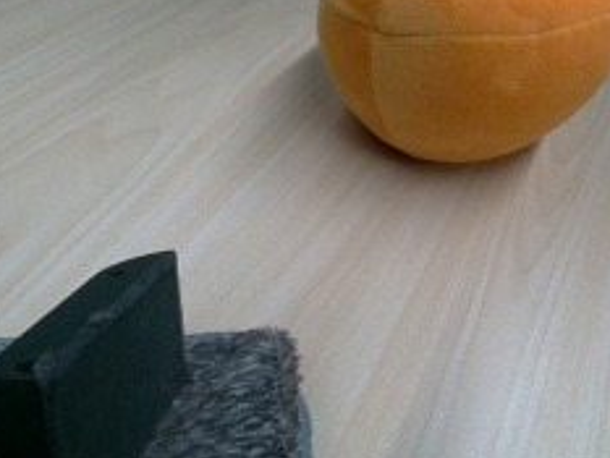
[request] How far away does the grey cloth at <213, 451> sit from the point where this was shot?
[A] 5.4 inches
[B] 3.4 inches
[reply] A
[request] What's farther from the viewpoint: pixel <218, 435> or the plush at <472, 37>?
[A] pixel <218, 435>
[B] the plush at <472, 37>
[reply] B
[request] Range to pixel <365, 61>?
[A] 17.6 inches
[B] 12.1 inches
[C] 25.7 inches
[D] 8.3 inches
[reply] D
